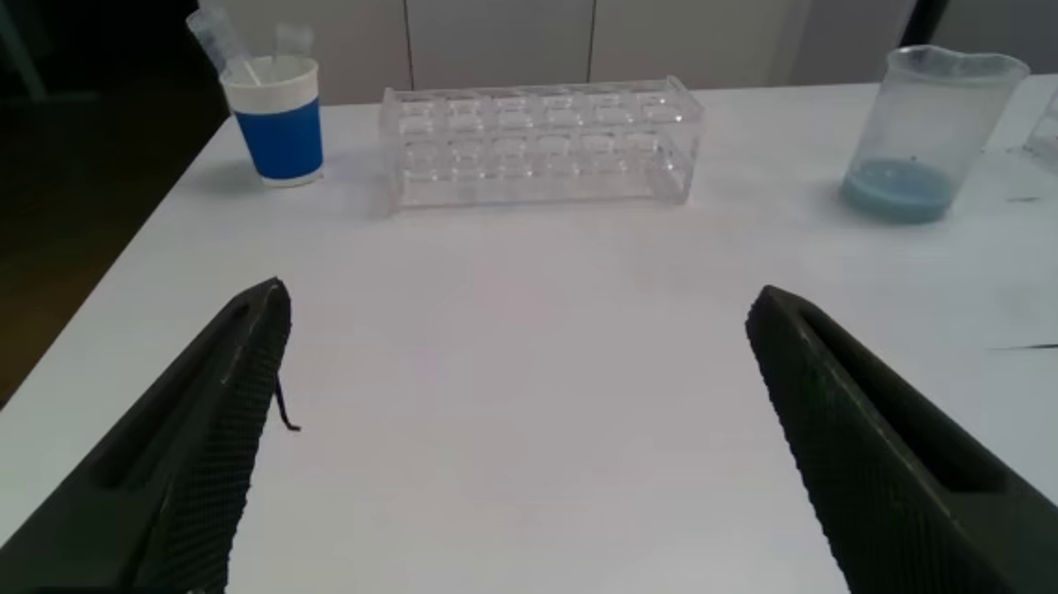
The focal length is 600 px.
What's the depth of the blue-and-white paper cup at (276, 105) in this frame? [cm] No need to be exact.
47
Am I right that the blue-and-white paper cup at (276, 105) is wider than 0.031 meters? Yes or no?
yes
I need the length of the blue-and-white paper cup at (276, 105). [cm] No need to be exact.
10
